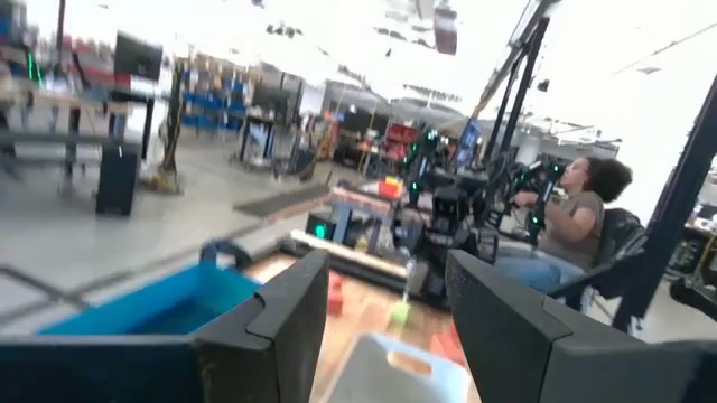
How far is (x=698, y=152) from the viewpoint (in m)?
0.604

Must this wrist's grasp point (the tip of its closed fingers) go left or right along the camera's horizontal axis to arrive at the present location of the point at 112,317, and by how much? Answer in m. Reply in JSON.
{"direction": "left", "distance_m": 0.289}

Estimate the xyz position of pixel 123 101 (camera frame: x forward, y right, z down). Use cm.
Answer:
(357.2, -235.8, -103.1)

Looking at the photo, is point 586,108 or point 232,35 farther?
point 232,35

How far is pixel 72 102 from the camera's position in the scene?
3.000 meters

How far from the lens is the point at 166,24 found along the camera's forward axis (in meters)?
4.033

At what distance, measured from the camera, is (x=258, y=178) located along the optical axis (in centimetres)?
503.8

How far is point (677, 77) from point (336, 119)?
12.556 feet

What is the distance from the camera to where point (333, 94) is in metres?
4.937

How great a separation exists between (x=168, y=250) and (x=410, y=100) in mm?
3434

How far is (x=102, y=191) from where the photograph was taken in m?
2.826

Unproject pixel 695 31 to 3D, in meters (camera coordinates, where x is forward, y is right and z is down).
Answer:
(3.521, 3.267, -1.693)

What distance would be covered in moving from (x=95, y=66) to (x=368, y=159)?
313.8 cm

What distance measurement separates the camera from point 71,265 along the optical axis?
2099 millimetres

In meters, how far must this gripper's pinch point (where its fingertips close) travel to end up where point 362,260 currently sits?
0.787

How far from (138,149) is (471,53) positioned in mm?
3800

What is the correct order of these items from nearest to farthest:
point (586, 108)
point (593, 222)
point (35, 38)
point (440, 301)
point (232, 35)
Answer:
point (440, 301)
point (593, 222)
point (35, 38)
point (586, 108)
point (232, 35)

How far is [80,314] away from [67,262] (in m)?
2.293

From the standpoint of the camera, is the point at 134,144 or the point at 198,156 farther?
the point at 198,156

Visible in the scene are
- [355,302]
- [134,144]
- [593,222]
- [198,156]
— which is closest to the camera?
[355,302]

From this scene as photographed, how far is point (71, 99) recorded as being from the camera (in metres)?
3.016

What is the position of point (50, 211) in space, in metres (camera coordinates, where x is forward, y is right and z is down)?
(2.738, -2.366, 0.046)

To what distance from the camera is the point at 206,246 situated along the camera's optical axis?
0.694m

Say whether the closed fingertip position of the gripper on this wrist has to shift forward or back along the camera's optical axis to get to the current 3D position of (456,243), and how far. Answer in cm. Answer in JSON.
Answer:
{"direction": "forward", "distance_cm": 50.2}

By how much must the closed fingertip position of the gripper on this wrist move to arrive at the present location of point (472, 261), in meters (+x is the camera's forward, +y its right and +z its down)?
(-0.015, 0.019, -0.004)

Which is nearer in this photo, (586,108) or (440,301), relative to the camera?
(440,301)

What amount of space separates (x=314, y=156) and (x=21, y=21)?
10.149 ft
